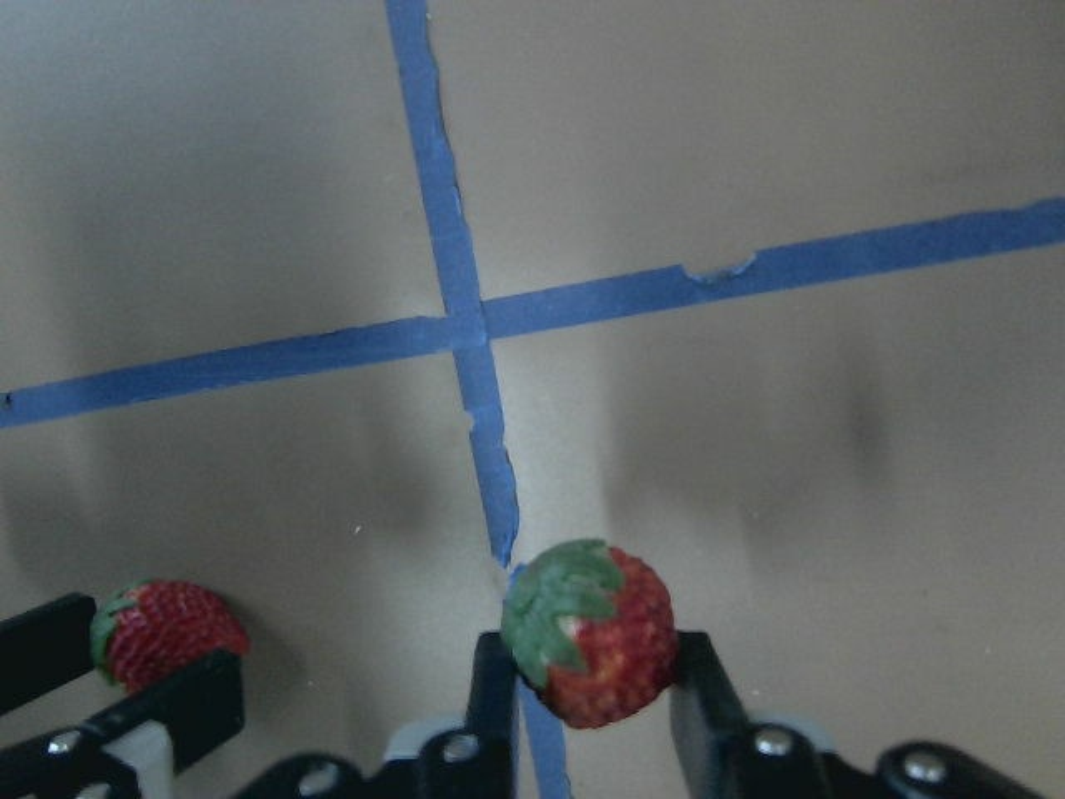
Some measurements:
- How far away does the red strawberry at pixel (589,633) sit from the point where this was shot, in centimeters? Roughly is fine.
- About 13 cm.
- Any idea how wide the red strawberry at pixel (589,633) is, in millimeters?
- The red strawberry at pixel (589,633): about 30 mm.
